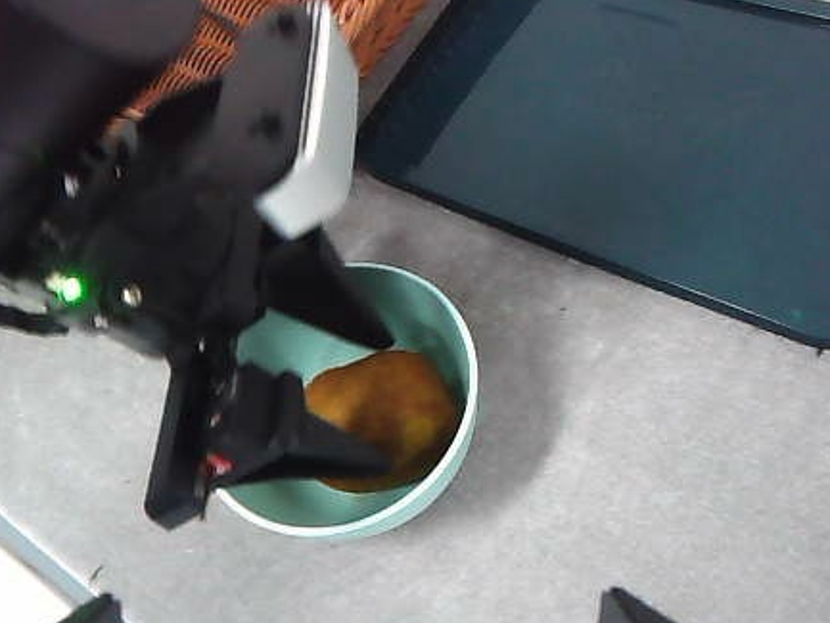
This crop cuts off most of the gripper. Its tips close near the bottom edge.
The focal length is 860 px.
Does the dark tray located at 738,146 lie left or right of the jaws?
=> right
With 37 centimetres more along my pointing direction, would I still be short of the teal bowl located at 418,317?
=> No
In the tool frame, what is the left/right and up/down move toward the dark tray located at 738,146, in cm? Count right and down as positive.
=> 16.9, -4.2
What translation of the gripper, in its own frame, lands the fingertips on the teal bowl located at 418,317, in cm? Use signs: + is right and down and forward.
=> 2.4, 2.2, 24.9
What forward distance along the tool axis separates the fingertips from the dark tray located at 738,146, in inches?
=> 11.9
